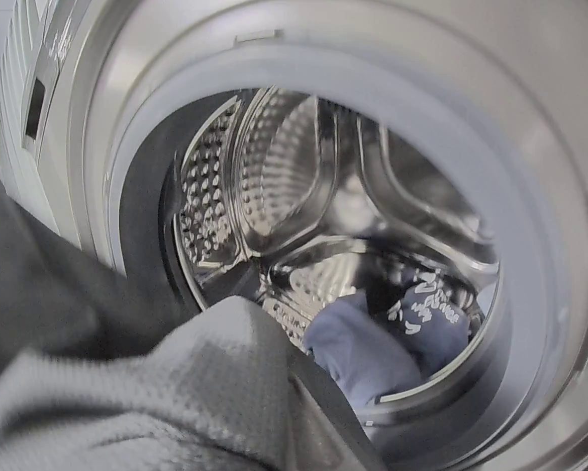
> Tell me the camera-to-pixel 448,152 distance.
approximately 3.1 in
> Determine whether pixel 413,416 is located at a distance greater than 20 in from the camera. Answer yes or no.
no
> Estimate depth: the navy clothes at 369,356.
approximately 10.2 in
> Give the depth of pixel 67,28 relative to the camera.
approximately 5.0 in
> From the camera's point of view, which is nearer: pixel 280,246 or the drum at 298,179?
the drum at 298,179
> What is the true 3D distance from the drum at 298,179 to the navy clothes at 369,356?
approximately 11.5 in
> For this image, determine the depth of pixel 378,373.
approximately 9.6 in
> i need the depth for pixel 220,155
approximately 18.6 in
